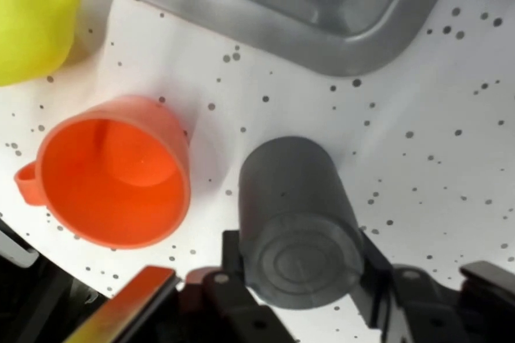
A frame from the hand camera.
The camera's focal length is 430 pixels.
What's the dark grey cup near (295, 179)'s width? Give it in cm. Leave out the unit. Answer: 3.9
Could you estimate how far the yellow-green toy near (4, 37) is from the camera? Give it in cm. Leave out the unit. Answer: 13.9
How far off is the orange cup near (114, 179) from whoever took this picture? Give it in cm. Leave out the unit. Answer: 19.5
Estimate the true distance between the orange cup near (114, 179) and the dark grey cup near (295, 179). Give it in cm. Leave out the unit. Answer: 8.6
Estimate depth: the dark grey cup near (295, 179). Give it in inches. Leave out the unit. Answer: 6.1
